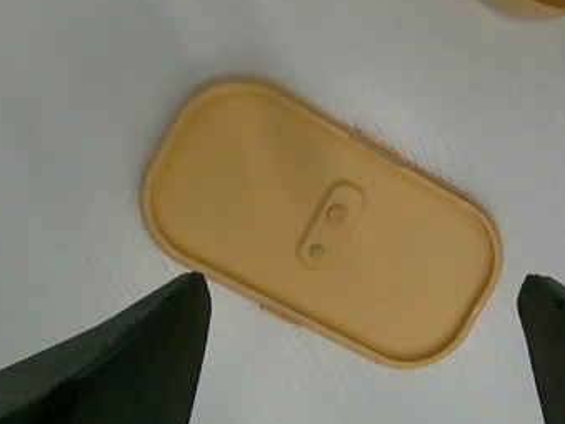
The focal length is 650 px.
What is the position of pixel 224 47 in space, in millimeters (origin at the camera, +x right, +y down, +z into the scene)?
(-28, -80, 325)

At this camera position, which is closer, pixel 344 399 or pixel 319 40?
pixel 319 40

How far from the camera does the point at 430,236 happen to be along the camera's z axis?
1.086 feet

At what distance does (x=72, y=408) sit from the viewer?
0.085 m

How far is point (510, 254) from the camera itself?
33.9 centimetres

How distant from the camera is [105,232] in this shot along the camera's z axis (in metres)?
0.338

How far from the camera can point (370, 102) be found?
0.328 metres

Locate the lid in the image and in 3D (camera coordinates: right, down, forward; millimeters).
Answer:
(322, 221), at (21, 5, 330)

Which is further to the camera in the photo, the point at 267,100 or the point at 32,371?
the point at 267,100

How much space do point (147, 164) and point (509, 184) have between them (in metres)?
0.186

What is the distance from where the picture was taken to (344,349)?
34.6 cm

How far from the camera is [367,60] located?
32.6 cm

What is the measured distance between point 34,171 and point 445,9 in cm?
21.8

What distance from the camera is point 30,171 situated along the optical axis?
33.4 cm

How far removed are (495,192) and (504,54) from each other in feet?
0.238

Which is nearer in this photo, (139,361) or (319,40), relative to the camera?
(139,361)

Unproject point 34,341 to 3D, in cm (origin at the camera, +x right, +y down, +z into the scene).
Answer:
(-12.3, 6.5, 34.5)
